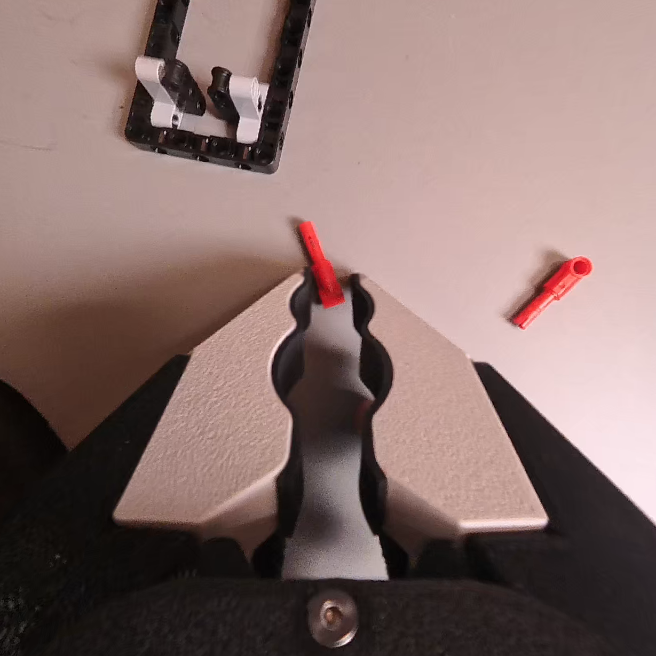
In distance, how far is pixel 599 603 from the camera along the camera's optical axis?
55mm

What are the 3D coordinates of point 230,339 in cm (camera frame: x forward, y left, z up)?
(10.1, 2.3, -0.2)

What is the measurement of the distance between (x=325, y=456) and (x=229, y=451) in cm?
8.5

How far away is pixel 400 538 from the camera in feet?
0.248

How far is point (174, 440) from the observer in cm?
7.7

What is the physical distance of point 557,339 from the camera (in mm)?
152

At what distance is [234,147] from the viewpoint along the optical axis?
0.507 ft

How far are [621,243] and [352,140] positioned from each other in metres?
0.104

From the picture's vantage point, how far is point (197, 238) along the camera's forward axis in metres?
0.160

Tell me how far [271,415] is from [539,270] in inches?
4.66

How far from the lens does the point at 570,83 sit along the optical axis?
0.155 metres

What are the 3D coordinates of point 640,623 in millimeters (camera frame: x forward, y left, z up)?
(53, -38, -36)

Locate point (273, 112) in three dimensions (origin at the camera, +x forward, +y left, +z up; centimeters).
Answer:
(15.4, 2.0, 7.9)

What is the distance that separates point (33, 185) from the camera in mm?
165

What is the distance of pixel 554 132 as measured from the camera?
15.5cm
